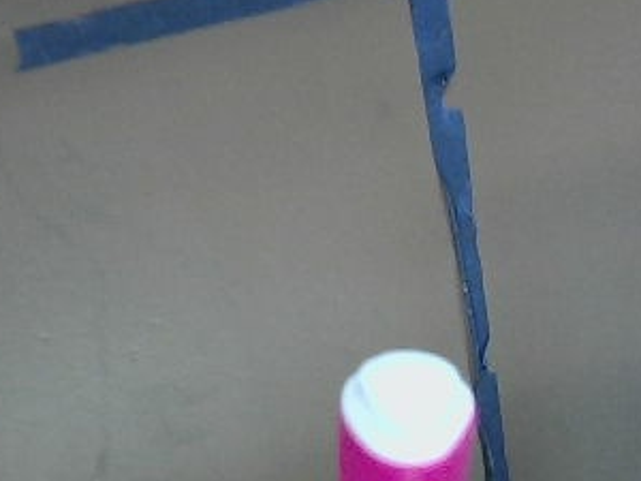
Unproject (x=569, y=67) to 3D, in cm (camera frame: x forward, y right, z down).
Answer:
(27.1, 6.7, -4.7)

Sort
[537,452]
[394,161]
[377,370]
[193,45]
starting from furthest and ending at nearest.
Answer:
[537,452], [394,161], [193,45], [377,370]

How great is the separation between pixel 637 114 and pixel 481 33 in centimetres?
5.3

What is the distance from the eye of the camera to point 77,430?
0.304 meters

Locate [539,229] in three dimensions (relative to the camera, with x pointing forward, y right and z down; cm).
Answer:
(29.2, 6.5, -0.3)

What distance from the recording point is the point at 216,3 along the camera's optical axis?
0.252 metres

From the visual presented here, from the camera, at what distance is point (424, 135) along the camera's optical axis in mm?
274

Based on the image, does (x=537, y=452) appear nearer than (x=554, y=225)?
No

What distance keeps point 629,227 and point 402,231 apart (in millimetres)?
69

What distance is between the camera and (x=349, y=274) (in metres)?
0.291

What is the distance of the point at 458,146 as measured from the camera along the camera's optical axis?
27.7 cm

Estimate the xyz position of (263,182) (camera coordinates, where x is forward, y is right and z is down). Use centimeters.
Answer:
(27.5, -1.6, -1.6)

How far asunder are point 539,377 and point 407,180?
0.279 ft

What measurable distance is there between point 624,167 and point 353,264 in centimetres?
8.3

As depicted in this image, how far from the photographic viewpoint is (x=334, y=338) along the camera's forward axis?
0.300m

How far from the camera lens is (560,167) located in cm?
28.4

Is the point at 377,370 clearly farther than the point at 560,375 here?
No

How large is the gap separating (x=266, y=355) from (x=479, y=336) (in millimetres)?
67

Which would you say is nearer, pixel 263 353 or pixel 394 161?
pixel 394 161

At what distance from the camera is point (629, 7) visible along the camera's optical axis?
0.266m

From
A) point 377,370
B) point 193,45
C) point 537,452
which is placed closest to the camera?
point 377,370

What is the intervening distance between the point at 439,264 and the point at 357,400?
0.604 ft

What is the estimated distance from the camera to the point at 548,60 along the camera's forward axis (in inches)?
10.63
